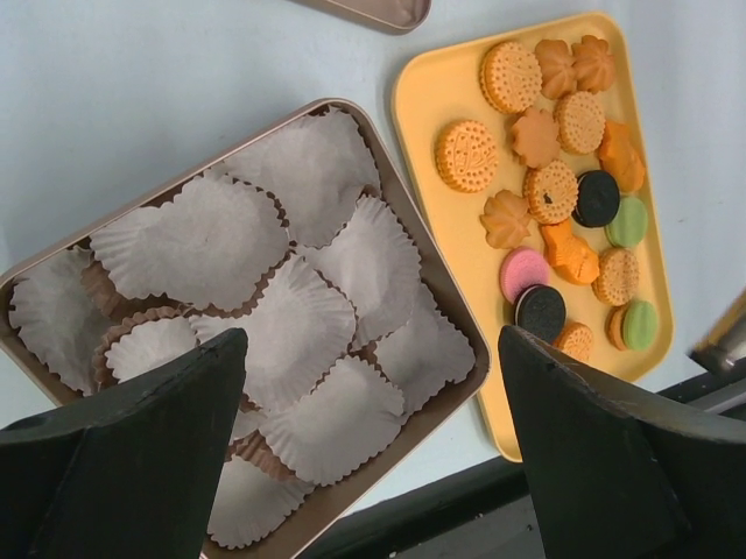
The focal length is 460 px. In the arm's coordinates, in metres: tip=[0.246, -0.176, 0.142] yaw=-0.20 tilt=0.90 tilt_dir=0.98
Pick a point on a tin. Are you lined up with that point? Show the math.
Tin: pixel (455, 316)
Where the gripper would land if lowered straight down: (279, 301)
Gap right in the picture ~ 0.098 m
Gap up in the picture ~ -0.012 m
Picture right, in the arm's axes = (cos(yaw), sin(yaw)) = (cos(-0.20), sin(-0.20)) = (0.980, -0.199)
Picture up, in the arm's axes = (-sin(yaw), cos(yaw)) = (0.199, 0.980)
Move = gap right * picture right + gap up * picture up = 0.098 * (0.980, -0.199) + (-0.012) * (0.199, 0.980) = (0.094, -0.031) m
Goal = tip + move = (0.246, -0.176) + (0.094, -0.031) = (0.340, -0.207) m
Distance to move = sqrt(0.094**2 + (-0.031)**2) = 0.099 m
Lined up (within 0.02 m)? 0.099 >= 0.02, so no
